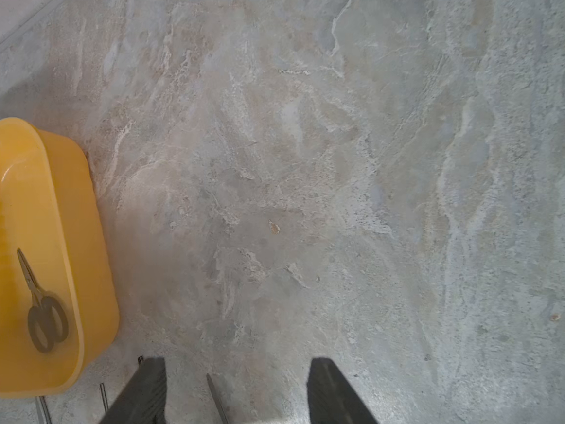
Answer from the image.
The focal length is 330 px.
Q: If only the right half of the picture were kept, would the scissors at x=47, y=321 be cropped out? Format: JSON
A: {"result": "yes"}
Q: If this image were displayed mirrored, would the shallow mustard-yellow plastic storage box at x=14, y=177 show up on the left or right half? Format: JSON
A: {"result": "right"}
Q: With the least rotation, the arm should get the scissors off the edge of the image. Should the camera yaw left or right? Format: JSON
A: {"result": "right"}
